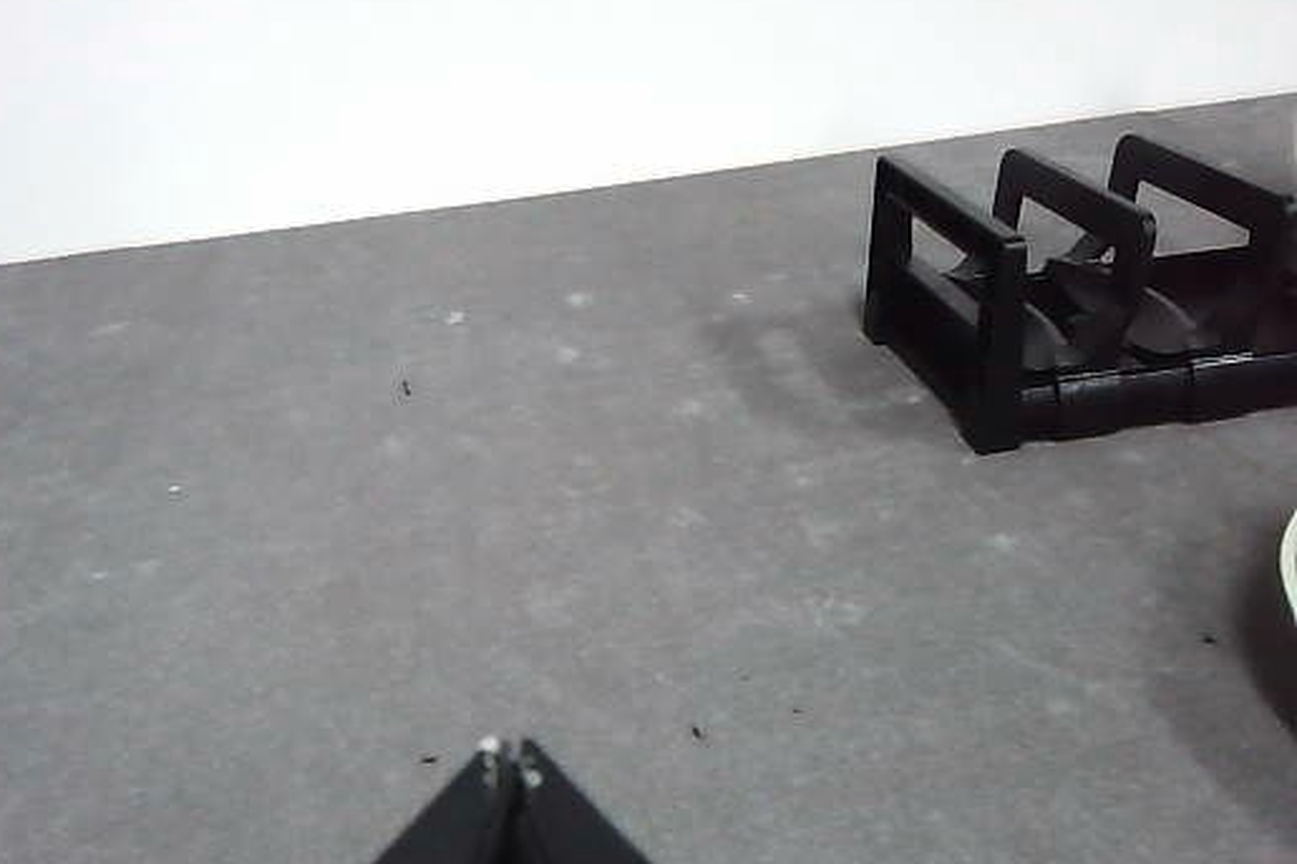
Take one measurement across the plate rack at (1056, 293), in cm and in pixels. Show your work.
Actual size ≈ 10.0 cm
Edge pixels: (1070, 172), (1094, 433)
Apparent size = √((1094 - 1070)² + (433 - 172)²) = 262 px
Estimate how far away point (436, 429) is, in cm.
48.4
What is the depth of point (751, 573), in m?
0.375
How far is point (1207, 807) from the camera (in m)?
0.276
